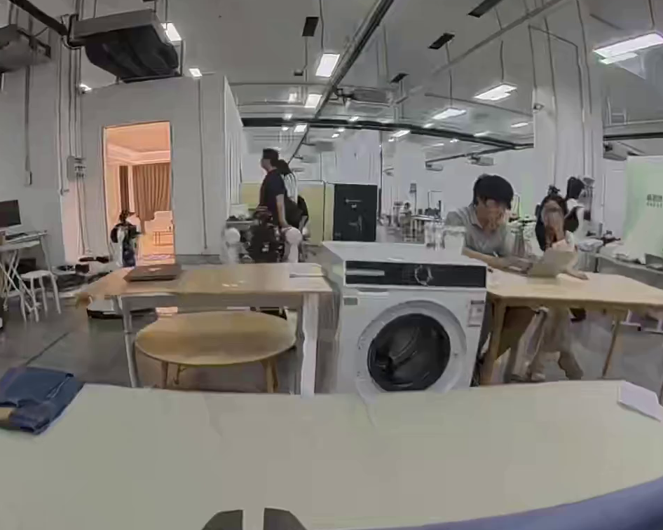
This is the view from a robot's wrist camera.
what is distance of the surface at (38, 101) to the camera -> 178.2 in
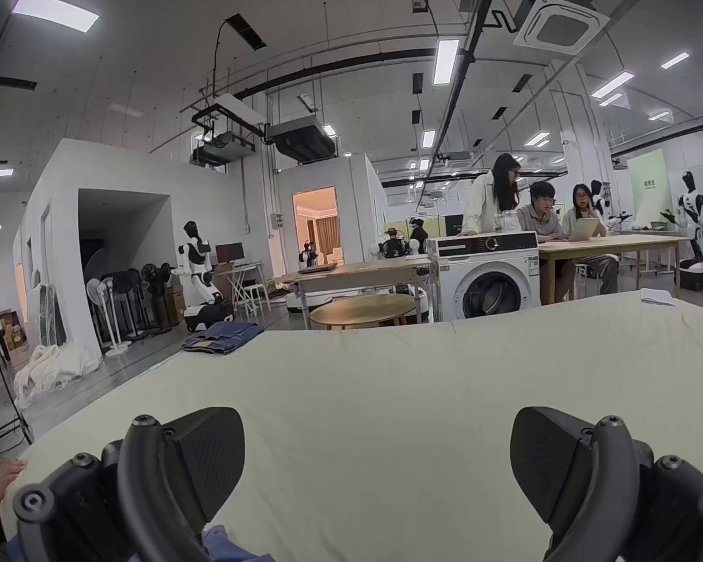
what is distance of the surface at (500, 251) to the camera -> 47.8 in
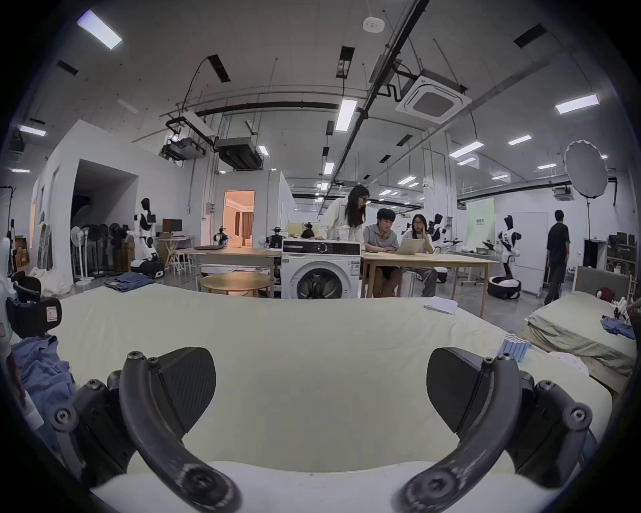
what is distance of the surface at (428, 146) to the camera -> 216.7 in
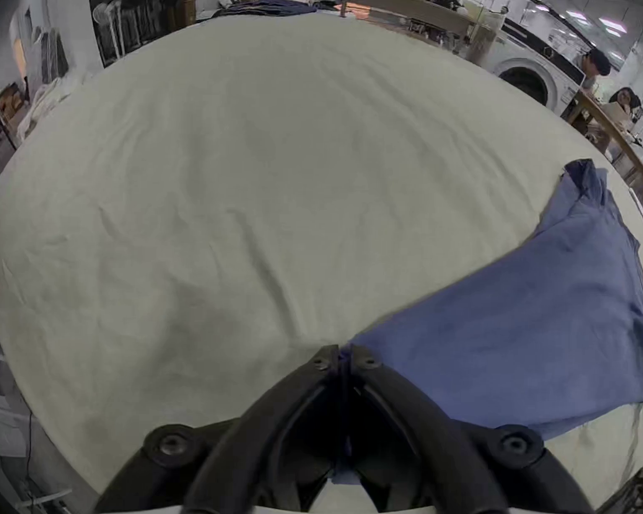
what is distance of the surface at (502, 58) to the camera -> 26.5 in
